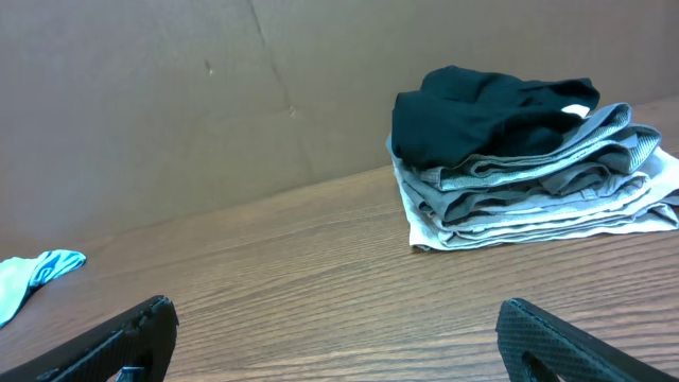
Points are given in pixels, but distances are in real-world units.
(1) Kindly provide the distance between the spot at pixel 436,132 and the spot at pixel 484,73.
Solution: 200 millimetres
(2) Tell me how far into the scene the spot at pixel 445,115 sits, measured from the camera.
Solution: 353 millimetres
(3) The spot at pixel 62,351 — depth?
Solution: 62 millimetres
